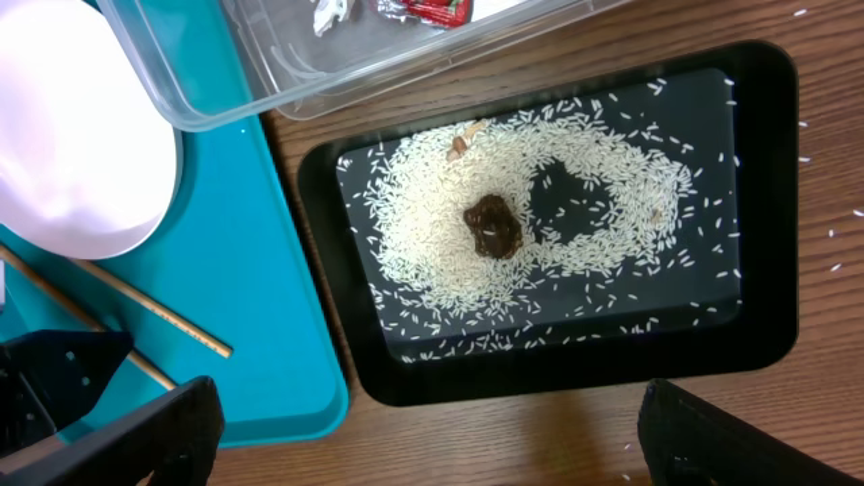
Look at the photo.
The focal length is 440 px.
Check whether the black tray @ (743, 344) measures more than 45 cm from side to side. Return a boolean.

False

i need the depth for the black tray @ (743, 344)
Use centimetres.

It's 28.4 cm away.

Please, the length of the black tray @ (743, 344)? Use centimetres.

It's about 28.9 cm long.

